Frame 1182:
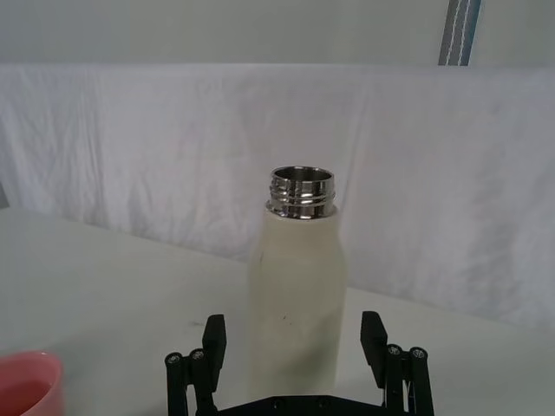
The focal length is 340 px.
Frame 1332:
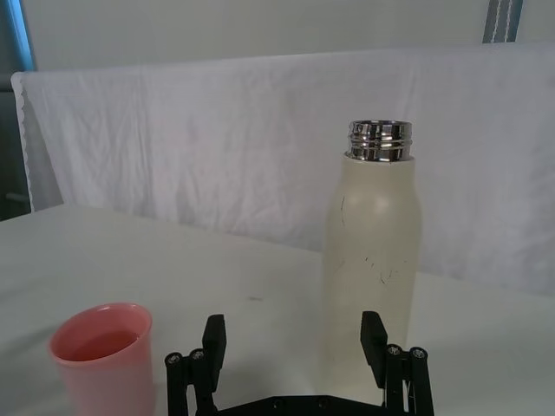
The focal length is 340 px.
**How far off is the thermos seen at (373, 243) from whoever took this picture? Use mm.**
215 millimeters.

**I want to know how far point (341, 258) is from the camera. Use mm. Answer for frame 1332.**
230 millimeters.

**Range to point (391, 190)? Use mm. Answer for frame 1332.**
209 millimeters.

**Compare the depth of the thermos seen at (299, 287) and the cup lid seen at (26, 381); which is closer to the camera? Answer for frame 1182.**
The thermos.

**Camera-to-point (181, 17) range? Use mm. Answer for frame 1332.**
845 millimeters.

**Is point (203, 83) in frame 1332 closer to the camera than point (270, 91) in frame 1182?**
No.

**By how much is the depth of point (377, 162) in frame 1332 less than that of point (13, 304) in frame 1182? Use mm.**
235 millimeters.

